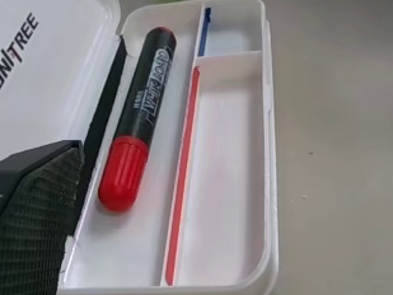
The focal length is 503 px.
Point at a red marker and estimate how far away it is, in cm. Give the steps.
Location: (135, 120)
Endpoints: (122, 115), (156, 125)
Span in the image = √((156 - 122)² + (125 - 115)²) = 35 px
Actual span ≈ 1.5 cm
Distance from the camera = focal length × actual span / span in the image = 503 × 1.5 / 35 = 21.6 cm
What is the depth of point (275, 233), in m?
0.17
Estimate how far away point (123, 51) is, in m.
0.25
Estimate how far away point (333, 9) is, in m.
0.28
